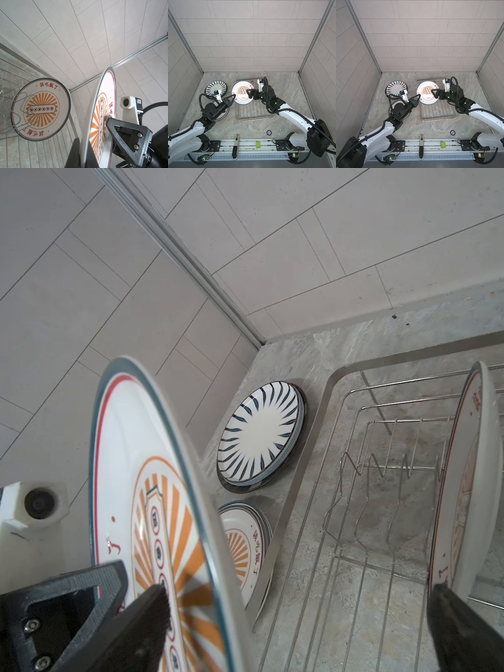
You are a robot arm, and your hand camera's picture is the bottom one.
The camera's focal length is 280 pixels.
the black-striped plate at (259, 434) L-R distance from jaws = Left: 6.7 cm.
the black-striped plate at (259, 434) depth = 53.4 cm.
